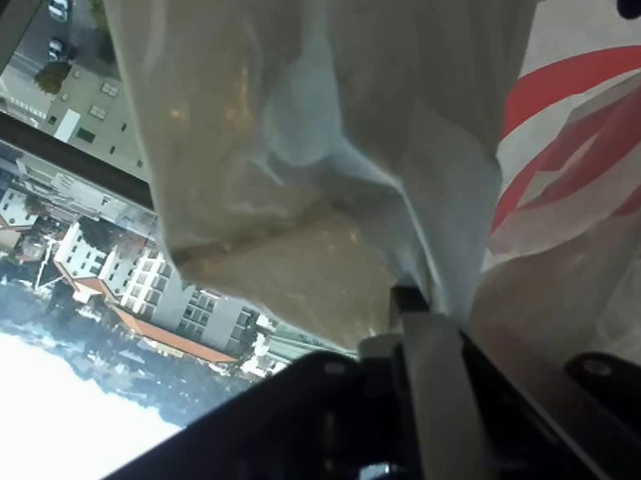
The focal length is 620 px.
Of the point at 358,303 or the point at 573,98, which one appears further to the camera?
the point at 573,98

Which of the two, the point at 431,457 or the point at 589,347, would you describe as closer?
the point at 431,457

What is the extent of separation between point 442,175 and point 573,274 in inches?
1.82

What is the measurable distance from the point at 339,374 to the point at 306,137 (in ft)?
0.18

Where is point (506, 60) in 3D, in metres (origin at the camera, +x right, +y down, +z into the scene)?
(0.040, -0.039, 0.133)

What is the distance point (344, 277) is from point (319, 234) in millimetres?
12

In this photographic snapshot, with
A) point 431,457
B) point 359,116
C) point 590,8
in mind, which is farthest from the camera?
point 590,8

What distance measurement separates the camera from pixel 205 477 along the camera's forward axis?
0.09 meters

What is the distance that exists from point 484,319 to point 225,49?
0.09m

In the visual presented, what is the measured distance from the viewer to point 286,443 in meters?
0.10

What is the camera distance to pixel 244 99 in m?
0.14

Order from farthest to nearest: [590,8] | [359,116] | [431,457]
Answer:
[590,8]
[359,116]
[431,457]

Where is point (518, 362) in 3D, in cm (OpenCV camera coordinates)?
(3.9, 2.4, 12.4)

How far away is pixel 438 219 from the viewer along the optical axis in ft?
0.44

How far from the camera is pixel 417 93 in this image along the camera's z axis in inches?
5.24

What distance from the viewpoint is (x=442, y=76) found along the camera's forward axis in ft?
0.44

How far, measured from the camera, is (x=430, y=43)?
13.3 centimetres

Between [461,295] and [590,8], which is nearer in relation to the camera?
[461,295]

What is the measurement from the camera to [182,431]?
0.10m

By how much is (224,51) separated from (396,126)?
1.74 inches

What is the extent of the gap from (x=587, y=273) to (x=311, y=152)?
7.3 centimetres

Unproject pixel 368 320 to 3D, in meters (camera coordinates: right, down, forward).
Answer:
(0.012, 0.020, 0.151)

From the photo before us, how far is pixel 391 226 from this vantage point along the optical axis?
141mm
